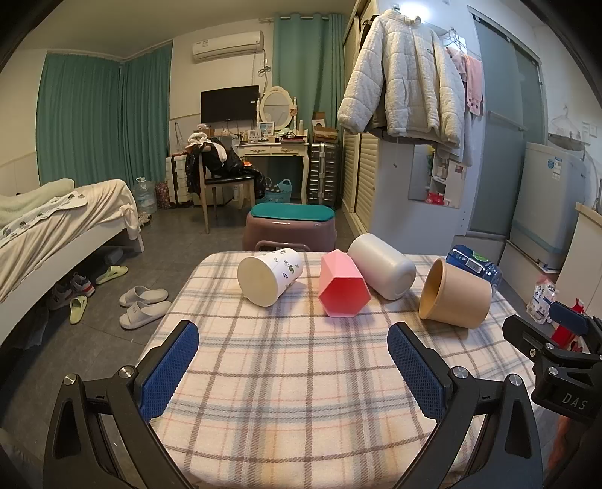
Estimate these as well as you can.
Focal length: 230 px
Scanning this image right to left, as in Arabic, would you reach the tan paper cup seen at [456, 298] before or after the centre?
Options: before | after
before

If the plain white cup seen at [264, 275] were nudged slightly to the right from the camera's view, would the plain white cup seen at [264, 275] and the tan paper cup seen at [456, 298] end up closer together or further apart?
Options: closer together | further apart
closer together

